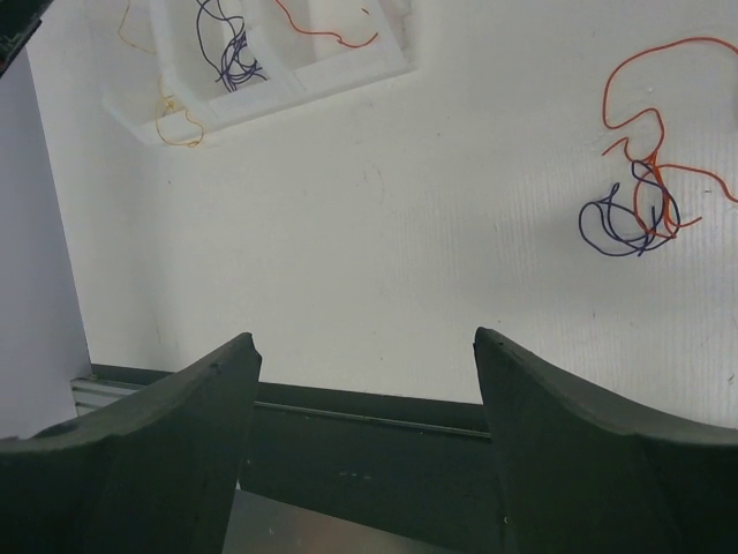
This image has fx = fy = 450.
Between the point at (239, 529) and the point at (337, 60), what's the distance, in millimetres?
633 millimetres
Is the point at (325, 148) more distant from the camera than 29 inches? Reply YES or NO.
NO
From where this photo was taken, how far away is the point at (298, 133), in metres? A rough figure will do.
0.49 metres
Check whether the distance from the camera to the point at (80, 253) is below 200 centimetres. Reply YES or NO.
YES
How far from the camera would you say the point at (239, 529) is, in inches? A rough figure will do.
26 inches
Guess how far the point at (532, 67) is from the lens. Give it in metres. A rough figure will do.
0.36 metres
